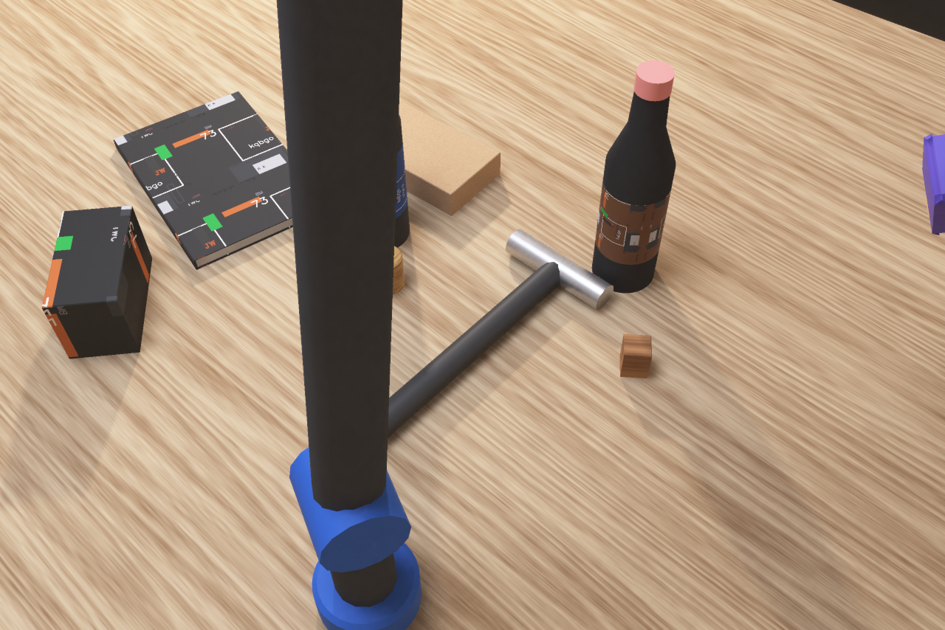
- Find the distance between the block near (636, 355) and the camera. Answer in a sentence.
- It's 83.3 centimeters away.
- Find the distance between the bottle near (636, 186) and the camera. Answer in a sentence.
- It's 81.6 centimeters away.
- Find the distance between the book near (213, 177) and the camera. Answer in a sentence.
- It's 101.0 centimeters away.
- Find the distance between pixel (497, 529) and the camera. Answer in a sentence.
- It's 76.5 centimeters away.
